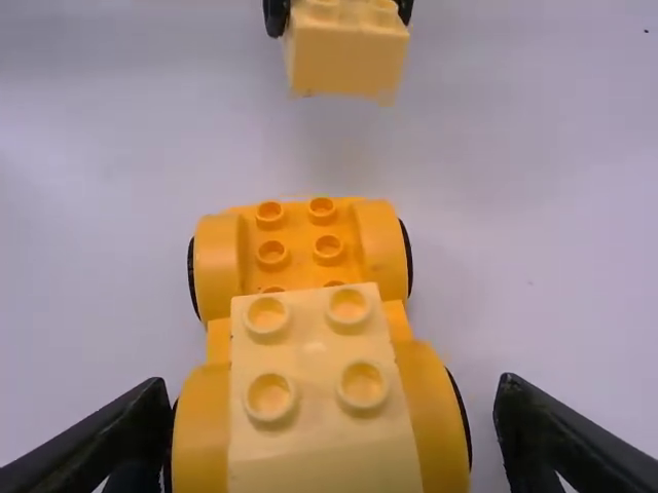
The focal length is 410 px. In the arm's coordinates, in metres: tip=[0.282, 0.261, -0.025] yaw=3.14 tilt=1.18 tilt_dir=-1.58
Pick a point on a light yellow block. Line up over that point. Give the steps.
Light yellow block: pixel (314, 400)
Spot straight below the gripper: (333, 398)
Gap right in the picture ≈ -0.003 m
Gap up in the picture ≈ -0.009 m
Picture right, in the arm's axes = (cos(yaw), sin(yaw)) = (cos(3.14), sin(3.14)) = (-1.000, 0.002)
Picture up, in the arm's axes = (-sin(yaw), cos(yaw)) = (-0.002, -1.000)
Move = gap right × picture right + gap up × picture up = -0.003 × (-1.000, 0.002) + (-0.009) × (-0.002, -1.000) = (0.003, 0.009) m
New position = tip + move = (0.282, 0.261) + (0.003, 0.009) = (0.285, 0.270) m
Length of the move = √(0.003² + 0.009²) = 0.009 m
Already lined up (within 0.02 m)? 0.009 < 0.02, so yes
